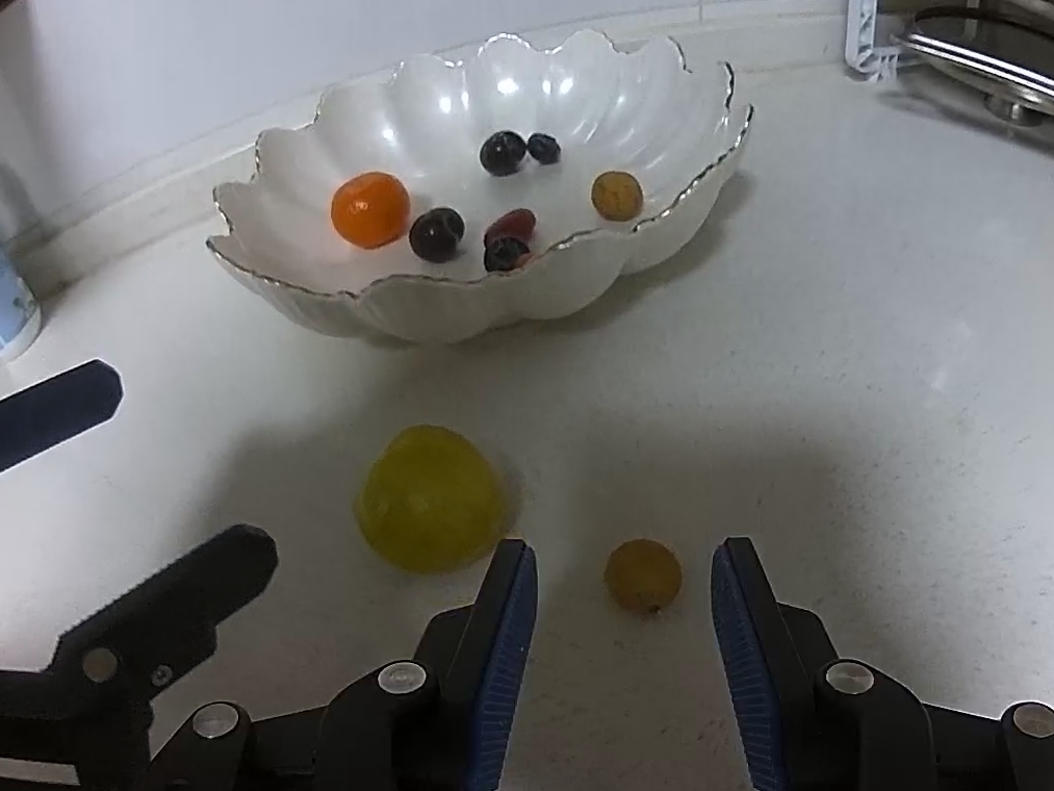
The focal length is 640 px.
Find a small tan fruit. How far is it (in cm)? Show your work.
Position in the image: (644, 573)
Opposite edges: (603, 577), (683, 577)
Size in pixels = 683 - 603 = 80 px
True size ≈ 2.3 cm
Depth = focal length * true size / size in pixels = 640 * 2.3 / 80 = 18.4 cm
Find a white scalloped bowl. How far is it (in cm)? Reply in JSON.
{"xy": [445, 84], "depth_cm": 38.7}
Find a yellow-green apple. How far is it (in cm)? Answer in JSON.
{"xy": [430, 498], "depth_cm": 17.8}
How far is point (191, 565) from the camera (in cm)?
9.7
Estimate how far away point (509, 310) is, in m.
0.239
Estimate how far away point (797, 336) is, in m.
0.266
